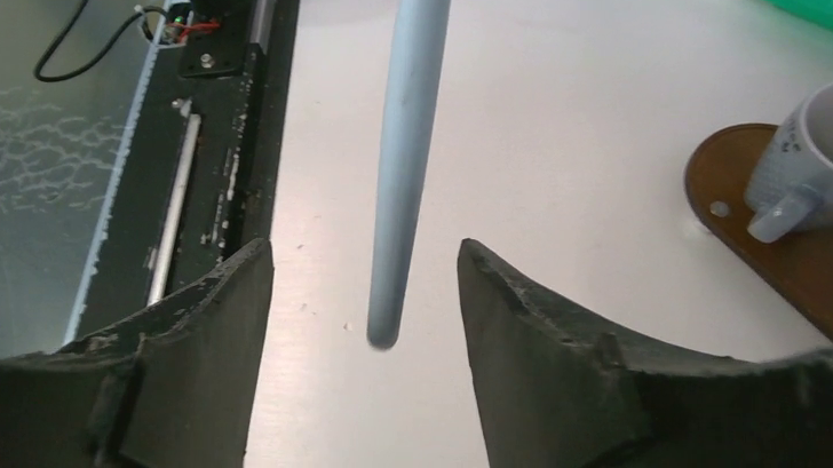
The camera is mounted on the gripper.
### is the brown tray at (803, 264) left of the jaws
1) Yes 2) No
2) No

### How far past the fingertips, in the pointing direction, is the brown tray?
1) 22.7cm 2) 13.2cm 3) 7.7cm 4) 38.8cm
3) 7.7cm

